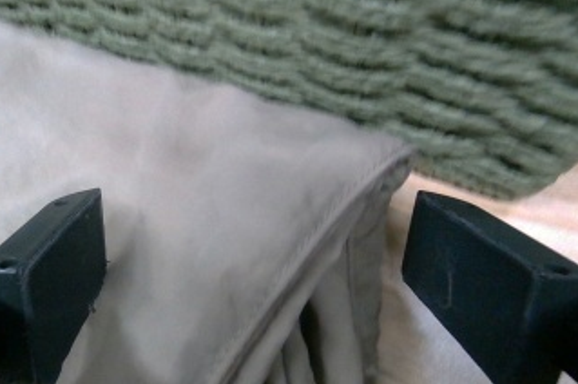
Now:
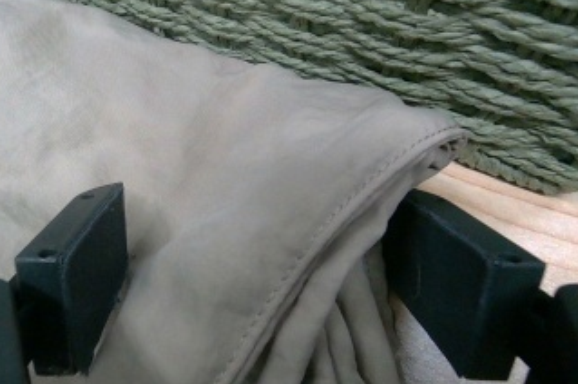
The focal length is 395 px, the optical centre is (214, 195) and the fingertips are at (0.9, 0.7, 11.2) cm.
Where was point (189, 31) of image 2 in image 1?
[157, 59]
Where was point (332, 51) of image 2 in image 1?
[287, 73]
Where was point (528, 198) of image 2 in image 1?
[486, 203]
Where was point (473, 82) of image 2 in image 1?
[417, 99]
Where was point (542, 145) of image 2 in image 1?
[490, 154]
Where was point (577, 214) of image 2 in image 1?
[533, 218]
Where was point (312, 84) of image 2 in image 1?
[271, 108]
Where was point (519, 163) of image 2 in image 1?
[472, 171]
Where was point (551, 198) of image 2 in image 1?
[507, 203]
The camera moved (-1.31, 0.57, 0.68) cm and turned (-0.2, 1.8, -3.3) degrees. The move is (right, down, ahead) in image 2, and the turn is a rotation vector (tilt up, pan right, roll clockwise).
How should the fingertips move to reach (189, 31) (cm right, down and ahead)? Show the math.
Match in image 1: (157, 59)
Lens distortion: small
Without the rotation = (157, 59) rotated by (0.2, -1.8, 3.3) degrees = (152, 53)
Shift in x = 152 - 189 = -37 px
Pixels from centre = 152 - 214 = -62 px
Depth = (focal length * move right - pixels from centre * move ahead) / shift = (395 * (-1.31) - (-62) * 0.68) / (-37) = (-517.45 - (-42.16)) / (-37) = -475.29 / (-37) = 12.8 cm
Right of the camera = (x - centre x) * depth / focal length = (189 - 214) * 12.8 / 395 = -0.8 cm
Down from the camera = (y - centre y) * depth / focal length = (31 - 195) * 12.8 / 395 = -5.3 cm
From the fingertips = (right, down, depth) - fingertips = (-0.8, -5.3, 12.8) - (0.9, 0.7, 11.2) = (-1.7, -6.0, 1.6) cm
Is that point where the fingertips would close? no
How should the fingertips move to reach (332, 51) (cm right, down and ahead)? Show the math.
Match in image 1: (287, 73)
Lens distortion: small
Without the rotation = (287, 73) rotated by (0.2, -1.8, 3.3) degrees = (281, 76)
Shift in x = 281 - 332 = -51 px
Pixels from centre = 281 - 214 = 67 px
Depth = (focal length * move right - pixels from centre * move ahead) / shift = (395 * (-1.31) - 67 * 0.68) / (-51) = (-517.45 - 45.56) / (-51) = -563.01 / (-51) = 11.0 cm
Right of the camera = (x - centre x) * depth / focal length = (332 - 214) * 11.0 / 395 = 3.3 cm
Down from the camera = (y - centre y) * depth / focal length = (51 - 195) * 11.0 / 395 = -4.0 cm
From the fingertips = (right, down, depth) - fingertips = (3.3, -4.0, 11.0) - (0.9, 0.7, 11.2) = (2.4, -4.7, -0.2) cm
Is that point where the fingertips would close? no
